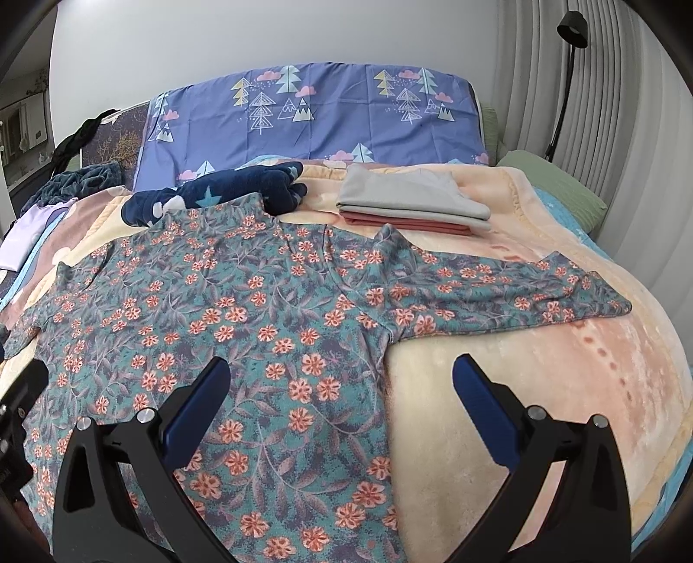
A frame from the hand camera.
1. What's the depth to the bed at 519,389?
0.167 m
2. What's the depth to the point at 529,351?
0.192 m
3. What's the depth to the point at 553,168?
0.713 m
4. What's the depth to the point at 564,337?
0.191 m
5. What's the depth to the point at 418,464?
0.138 m
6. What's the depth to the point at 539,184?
0.738 m
